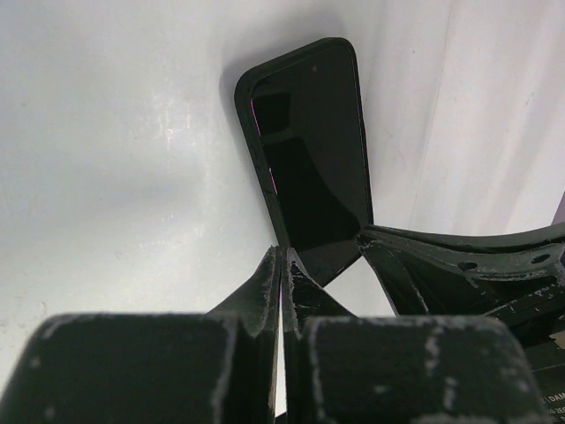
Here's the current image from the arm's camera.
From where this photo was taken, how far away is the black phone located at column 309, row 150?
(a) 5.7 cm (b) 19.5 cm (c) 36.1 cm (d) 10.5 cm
(b)
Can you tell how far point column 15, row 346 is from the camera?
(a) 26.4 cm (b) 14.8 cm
(b)
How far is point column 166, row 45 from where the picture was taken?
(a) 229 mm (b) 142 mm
(b)
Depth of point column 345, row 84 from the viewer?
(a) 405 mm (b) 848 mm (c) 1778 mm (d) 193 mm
(d)
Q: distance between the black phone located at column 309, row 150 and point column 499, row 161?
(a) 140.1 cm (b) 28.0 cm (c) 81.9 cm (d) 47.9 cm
(b)
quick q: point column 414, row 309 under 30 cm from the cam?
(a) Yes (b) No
(a)
